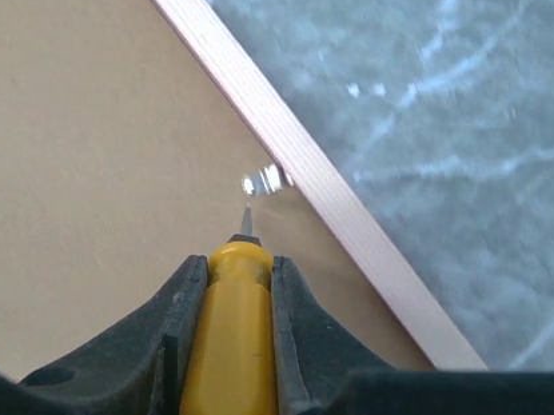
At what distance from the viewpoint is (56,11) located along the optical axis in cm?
22.5

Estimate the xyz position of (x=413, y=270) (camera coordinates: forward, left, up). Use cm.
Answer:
(23.6, -5.5, -2.5)

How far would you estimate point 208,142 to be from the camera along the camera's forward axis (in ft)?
0.738

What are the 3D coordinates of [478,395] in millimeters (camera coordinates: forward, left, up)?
(33, -11, -11)

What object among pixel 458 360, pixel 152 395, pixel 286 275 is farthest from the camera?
pixel 458 360

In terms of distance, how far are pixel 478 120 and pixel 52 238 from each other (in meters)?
0.177

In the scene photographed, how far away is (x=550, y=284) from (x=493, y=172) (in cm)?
5.1

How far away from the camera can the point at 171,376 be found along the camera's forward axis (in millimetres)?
85

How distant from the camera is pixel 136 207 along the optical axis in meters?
0.224

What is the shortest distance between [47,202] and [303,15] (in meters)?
0.127

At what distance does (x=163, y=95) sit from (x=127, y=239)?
0.058 m

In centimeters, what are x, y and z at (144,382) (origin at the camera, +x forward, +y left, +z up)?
(7.3, 1.7, -2.2)

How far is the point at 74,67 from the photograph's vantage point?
224 mm

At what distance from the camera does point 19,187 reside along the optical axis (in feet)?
0.730

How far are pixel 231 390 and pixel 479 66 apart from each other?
19.3 centimetres

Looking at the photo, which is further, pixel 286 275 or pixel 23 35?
pixel 23 35

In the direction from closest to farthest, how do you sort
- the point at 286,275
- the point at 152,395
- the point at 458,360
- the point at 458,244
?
the point at 152,395 → the point at 286,275 → the point at 458,360 → the point at 458,244

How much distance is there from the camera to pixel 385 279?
21.8 cm

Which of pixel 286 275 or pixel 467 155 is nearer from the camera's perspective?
pixel 286 275

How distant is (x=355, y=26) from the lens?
0.781 ft

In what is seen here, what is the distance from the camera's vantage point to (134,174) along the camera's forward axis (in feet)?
0.735

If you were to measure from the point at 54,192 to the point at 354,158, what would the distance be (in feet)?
0.394

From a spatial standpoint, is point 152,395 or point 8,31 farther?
point 8,31
